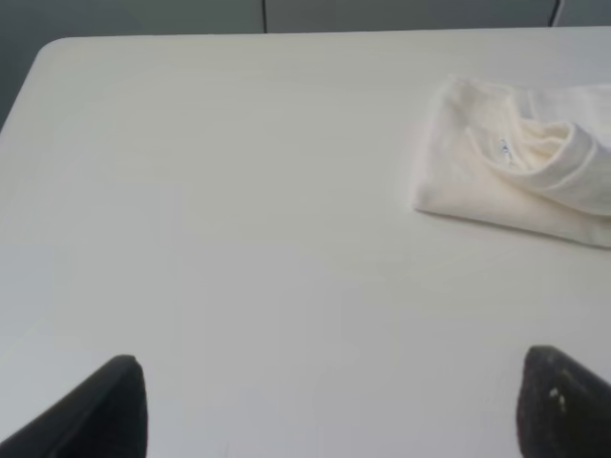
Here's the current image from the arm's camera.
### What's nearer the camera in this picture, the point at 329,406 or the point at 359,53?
Comparing the point at 329,406 and the point at 359,53, the smaller distance from the camera belongs to the point at 329,406.

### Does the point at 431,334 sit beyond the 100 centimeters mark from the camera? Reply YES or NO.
NO

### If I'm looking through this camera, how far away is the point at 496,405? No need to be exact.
The point at 496,405 appears at a camera distance of 38 centimeters.

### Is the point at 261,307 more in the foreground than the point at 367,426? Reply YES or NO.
NO

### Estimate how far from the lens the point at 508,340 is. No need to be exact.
From where the picture was taken, the point at 508,340 is about 41 centimeters away.

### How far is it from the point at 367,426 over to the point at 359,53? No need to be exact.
As the crow flies, the point at 367,426 to the point at 359,53 is 41 centimeters.

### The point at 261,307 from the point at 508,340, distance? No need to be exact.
The point at 261,307 and the point at 508,340 sit about 18 centimeters from each other.

